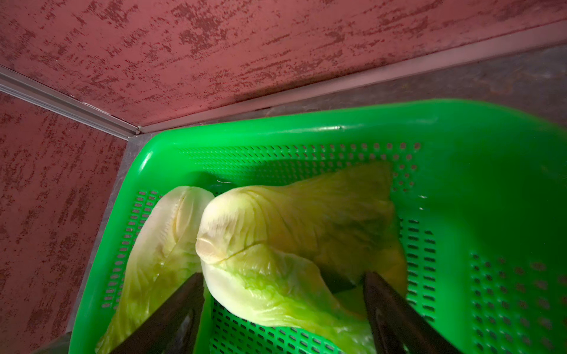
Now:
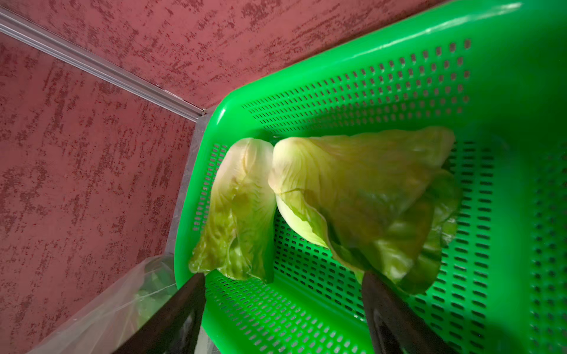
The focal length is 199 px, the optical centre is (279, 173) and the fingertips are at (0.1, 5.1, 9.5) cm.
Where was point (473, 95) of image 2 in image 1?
[419, 181]
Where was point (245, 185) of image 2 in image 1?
[173, 259]
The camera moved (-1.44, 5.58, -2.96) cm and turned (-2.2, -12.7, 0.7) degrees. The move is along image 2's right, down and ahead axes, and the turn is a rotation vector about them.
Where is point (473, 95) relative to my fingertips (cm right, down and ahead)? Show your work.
Same point in image 1: (419, 181)
Lens distortion: small
With the camera's turn undone = (419, 181) rotated by (2.2, 12.7, -0.7) degrees = (499, 172)
Shift in y = 172 - 95 = 77 px
Pixels from centre = 172 - 173 = -1 px
Depth = (focal length * move down - pixels from centre * move ahead) / shift = (199 * 5.58 - (-1) * (-2.96)) / 77 = (1110.42 - 2.96) / 77 = 1107.46 / 77 = 14.4 cm
Right of the camera ~ 14.1 cm
Down from the camera ~ -5.3 cm
From the fingertips = (right, down, depth) - fingertips = (14.1, -5.3, 14.4) - (0.1, 5.1, 9.5) = (14.0, -10.4, 4.9) cm
If I closed now, would that point be between the fingertips? no
